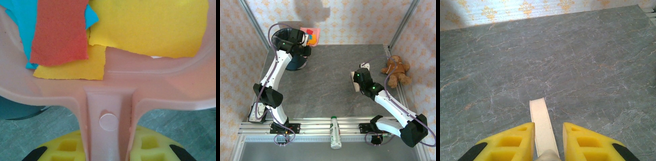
Which is nearer to us in this shot, the white brush at pixel (540,114) or the spot at (514,25)?

the white brush at pixel (540,114)

How far are the white brush at pixel (540,114) and the spot at (537,82) from each other? No need to be exact. Don't use digits.

eighteen centimetres

Compute the norm of the vector from the spot at (507,70) to the spot at (552,59). No need to be exact. Don't use digits.

thirteen centimetres

The spot at (514,25) is how far from the spot at (638,47)? No need to be exact. Don't use digits.

forty-two centimetres

Please tell me the depth of the spot at (533,86) as seen from the camera. No need to be exact. Don't use digits.

thirty-four centimetres

